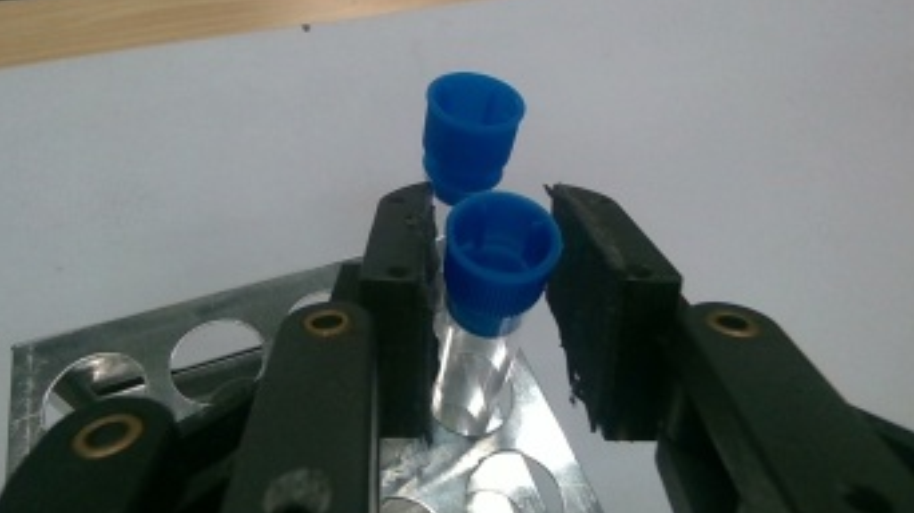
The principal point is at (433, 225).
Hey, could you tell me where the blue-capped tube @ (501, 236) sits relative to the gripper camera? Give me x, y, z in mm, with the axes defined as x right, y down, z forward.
[9, 2, 79]

